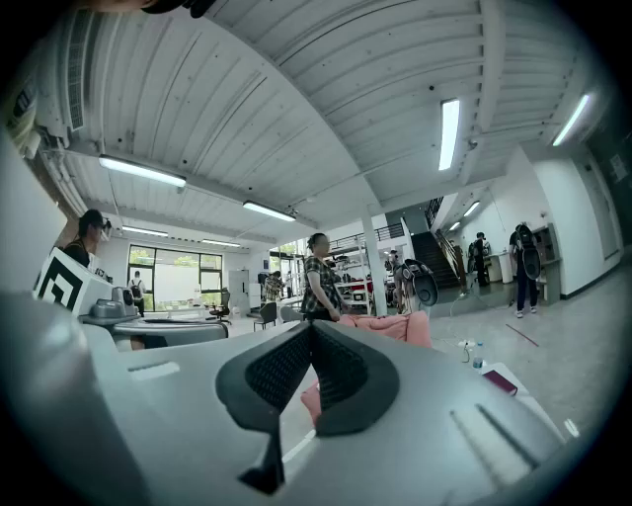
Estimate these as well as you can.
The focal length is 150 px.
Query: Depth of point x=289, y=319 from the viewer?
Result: 2230 millimetres
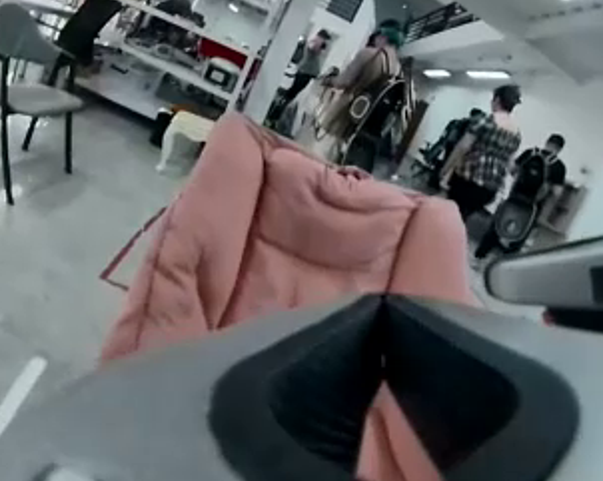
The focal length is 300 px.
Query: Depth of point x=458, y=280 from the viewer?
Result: 662 millimetres
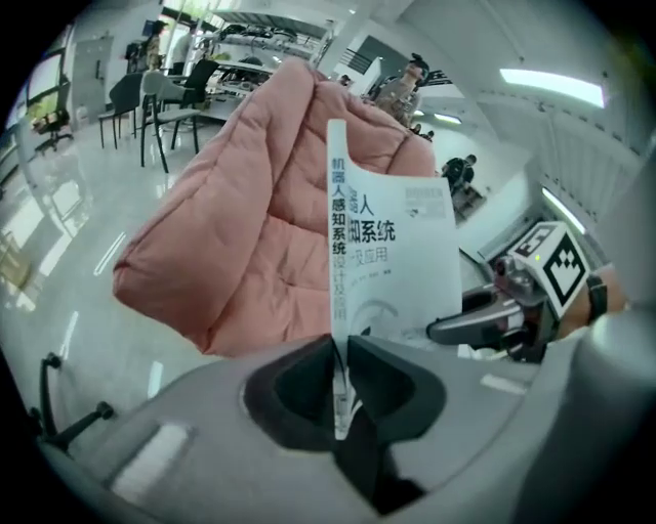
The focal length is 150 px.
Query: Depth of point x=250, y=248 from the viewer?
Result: 294 millimetres
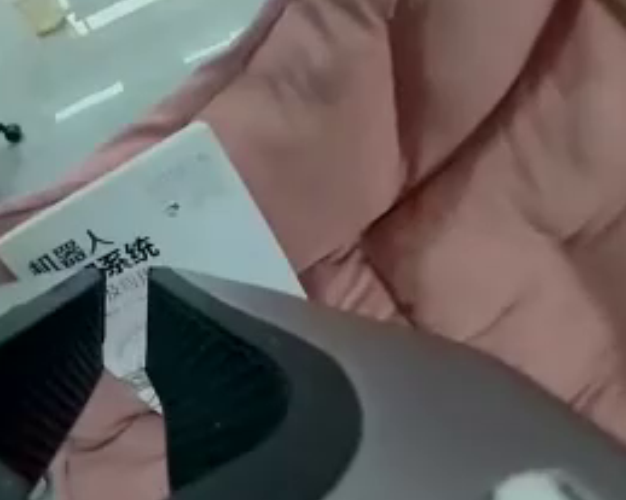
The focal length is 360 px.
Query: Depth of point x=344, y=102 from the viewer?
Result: 271 millimetres
